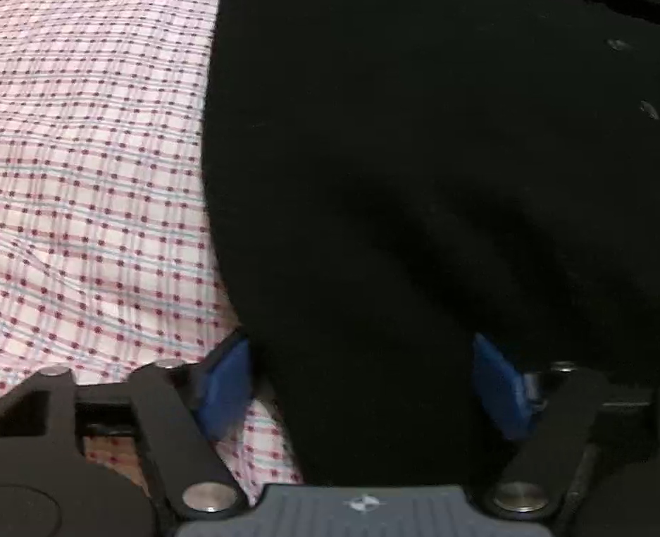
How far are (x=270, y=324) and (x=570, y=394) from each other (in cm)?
8.5

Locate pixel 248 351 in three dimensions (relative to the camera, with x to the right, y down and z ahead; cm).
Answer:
(-2.2, 2.2, 13.9)

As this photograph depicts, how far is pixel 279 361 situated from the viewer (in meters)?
0.143

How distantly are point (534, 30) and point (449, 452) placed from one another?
218mm

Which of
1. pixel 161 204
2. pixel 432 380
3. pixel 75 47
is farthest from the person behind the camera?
pixel 75 47

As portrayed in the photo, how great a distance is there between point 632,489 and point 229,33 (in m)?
0.216

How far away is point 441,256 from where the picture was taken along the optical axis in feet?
0.527

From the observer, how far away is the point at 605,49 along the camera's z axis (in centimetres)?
24.4

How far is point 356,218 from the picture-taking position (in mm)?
166

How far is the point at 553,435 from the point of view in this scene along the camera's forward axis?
0.076 metres

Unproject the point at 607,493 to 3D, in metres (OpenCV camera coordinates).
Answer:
(0.036, 0.031, 0.058)

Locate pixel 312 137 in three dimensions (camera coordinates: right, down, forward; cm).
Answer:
(-0.6, -4.5, 18.1)

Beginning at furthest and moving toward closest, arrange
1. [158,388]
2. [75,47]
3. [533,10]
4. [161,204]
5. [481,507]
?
[533,10] > [75,47] > [161,204] > [158,388] > [481,507]

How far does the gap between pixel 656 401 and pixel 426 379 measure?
69 millimetres

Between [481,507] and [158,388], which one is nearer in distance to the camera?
[481,507]

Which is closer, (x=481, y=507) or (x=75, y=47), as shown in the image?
(x=481, y=507)

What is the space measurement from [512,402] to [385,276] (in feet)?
0.193

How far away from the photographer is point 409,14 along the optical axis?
23.2cm

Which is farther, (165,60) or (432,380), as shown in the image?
(165,60)

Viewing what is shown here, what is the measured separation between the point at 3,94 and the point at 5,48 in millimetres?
32

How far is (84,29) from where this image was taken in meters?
0.207

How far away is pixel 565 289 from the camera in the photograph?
15.7 centimetres

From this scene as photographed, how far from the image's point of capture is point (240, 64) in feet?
0.652
